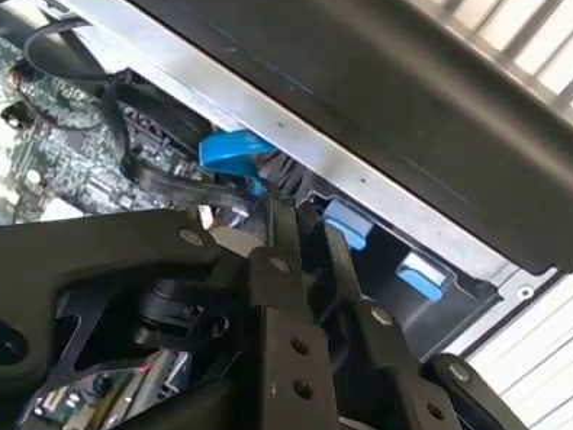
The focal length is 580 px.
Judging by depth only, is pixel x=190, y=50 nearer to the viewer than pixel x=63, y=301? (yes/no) No
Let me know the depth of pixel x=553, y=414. It's about 40.6 cm away.
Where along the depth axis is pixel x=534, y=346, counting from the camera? It's 38.3 cm away.
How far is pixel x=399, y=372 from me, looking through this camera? Its depth is about 10.2 cm.
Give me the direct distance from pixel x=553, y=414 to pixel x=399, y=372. About 36.8 cm.
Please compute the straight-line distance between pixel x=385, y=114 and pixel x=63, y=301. Looks like 10.0 cm.
